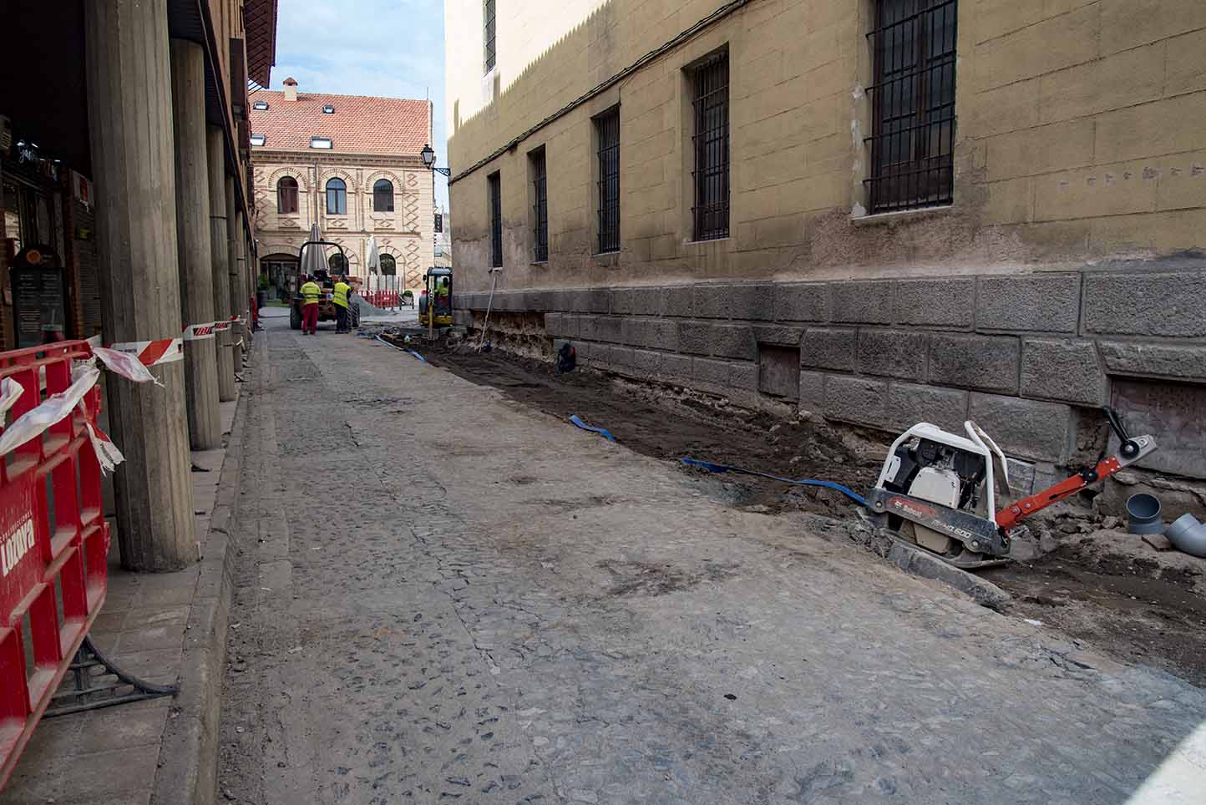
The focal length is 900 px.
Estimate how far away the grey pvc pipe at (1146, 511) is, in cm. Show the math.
Opposite edges: (1144, 493), (1144, 535)
True span ≈ 24.0 cm
Apparent span = 535 - 493 = 42 px
Depth = focal length · true span / apparent span = 900 · 24.0 / 42 = 514.3 cm
